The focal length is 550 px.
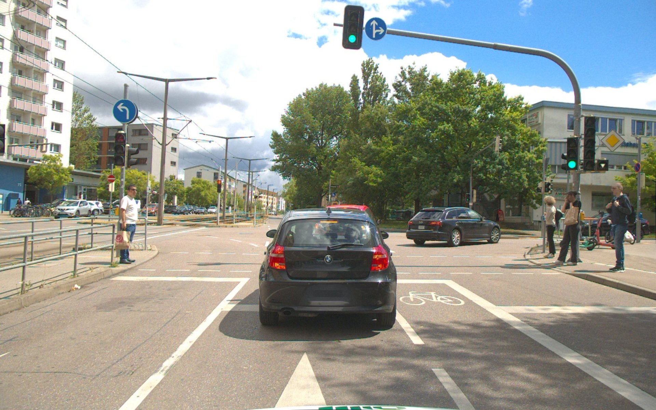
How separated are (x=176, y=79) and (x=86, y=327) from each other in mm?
33673

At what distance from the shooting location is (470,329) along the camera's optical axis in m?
6.98

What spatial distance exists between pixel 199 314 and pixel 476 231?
16.1m

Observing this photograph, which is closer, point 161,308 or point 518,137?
point 161,308

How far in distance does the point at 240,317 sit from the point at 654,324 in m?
5.42

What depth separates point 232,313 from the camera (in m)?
7.50

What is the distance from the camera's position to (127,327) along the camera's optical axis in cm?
665

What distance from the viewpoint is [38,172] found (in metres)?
51.0

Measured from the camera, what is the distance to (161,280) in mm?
10576

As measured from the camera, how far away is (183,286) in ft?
32.6

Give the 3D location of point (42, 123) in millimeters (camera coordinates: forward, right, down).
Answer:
(73333, -38718, -9917)

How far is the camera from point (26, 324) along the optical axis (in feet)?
22.3

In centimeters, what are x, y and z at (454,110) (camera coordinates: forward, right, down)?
(4397, 963, -692)

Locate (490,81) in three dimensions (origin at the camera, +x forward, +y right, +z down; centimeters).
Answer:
(4619, 1312, -956)

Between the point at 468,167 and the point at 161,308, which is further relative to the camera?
the point at 468,167

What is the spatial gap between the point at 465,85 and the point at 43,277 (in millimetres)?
37813

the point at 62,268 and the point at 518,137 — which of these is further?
the point at 518,137

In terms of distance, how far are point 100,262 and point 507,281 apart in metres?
9.07

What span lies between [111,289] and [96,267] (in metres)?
2.80

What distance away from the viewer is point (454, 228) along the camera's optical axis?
20731 millimetres

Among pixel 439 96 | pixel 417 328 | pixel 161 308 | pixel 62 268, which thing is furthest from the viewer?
pixel 439 96

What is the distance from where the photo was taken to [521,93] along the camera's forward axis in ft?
140

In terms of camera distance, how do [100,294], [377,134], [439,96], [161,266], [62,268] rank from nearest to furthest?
[100,294] → [62,268] → [161,266] → [439,96] → [377,134]
